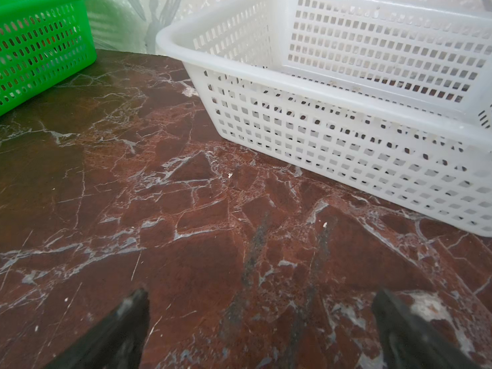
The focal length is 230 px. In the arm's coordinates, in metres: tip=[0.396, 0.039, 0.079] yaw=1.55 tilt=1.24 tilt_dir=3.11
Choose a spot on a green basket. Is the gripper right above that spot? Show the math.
Green basket: at (19, 46)
Going straight down, the gripper lands at: (253, 337)
Gap right in the image ~ -0.279 m
Gap up in the image ~ 0.259 m
Image right, in the arm's axes = (cos(yaw), sin(yaw)) = (cos(1.55), sin(1.55)) = (0.021, 1.000)
Image up, in the arm's axes = (-sin(yaw), cos(yaw)) = (-1.000, 0.021)
Move = gap right * image right + gap up * image up = -0.279 * (0.021, 1.000) + 0.259 * (-1.000, 0.021) = (-0.265, -0.274) m
Goal = tip + move = (0.396, 0.039) + (-0.265, -0.274) = (0.131, -0.235) m
Distance to move = sqrt((-0.265)**2 + (-0.274)**2) = 0.381 m
Lined up (within 0.02 m)? 0.381 >= 0.02, so no
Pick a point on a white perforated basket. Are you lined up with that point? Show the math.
White perforated basket: at (487, 111)
Going straight down, the gripper lands at: (253, 337)
Gap right in the image ~ 0.284 m
Gap up in the image ~ 0.206 m
Image right, in the arm's axes = (cos(yaw), sin(yaw)) = (cos(1.55), sin(1.55)) = (0.021, 1.000)
Image up, in the arm's axes = (-sin(yaw), cos(yaw)) = (-1.000, 0.021)
Move = gap right * image right + gap up * image up = 0.284 * (0.021, 1.000) + 0.206 * (-1.000, 0.021) = (-0.200, 0.288) m
Goal = tip + move = (0.396, 0.039) + (-0.200, 0.288) = (0.196, 0.327) m
Distance to move = sqrt((-0.200)**2 + 0.288**2) = 0.351 m
Lined up (within 0.02 m)? 0.351 >= 0.02, so no
